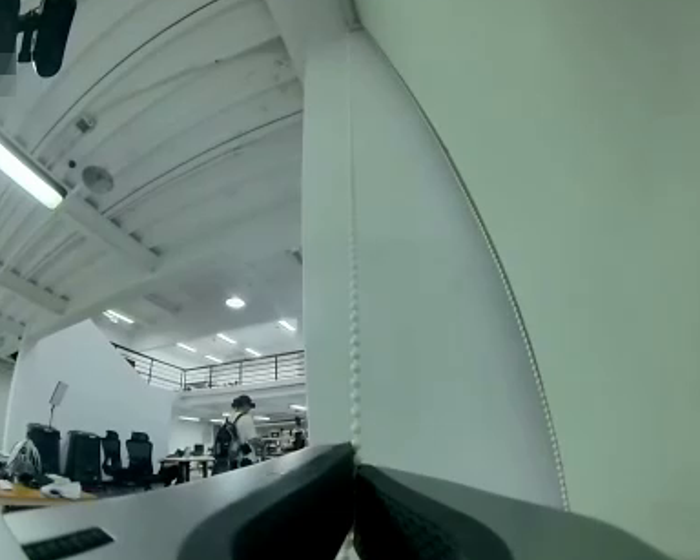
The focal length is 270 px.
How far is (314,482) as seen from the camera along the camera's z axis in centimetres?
7.1

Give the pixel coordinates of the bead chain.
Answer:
(354,278)

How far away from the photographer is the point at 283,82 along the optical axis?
1265mm

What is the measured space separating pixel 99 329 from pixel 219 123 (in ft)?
14.864

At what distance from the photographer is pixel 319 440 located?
22.4cm

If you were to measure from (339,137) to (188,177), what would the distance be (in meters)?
1.618

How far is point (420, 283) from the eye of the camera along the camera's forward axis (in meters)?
0.282

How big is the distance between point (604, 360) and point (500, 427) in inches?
4.20

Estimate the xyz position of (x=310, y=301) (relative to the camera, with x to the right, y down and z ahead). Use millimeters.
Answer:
(-44, 24, 305)

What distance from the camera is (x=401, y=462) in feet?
0.649

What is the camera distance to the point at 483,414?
20.0 cm

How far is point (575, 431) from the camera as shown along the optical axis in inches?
6.47

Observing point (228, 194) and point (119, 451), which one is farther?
point (119, 451)

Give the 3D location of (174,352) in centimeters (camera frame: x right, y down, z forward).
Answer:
(-284.4, 110.3, 388.7)

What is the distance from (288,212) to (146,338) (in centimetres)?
360.3

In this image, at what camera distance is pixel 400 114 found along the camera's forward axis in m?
0.454

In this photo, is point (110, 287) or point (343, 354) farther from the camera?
point (110, 287)

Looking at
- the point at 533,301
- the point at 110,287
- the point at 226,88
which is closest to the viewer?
the point at 533,301
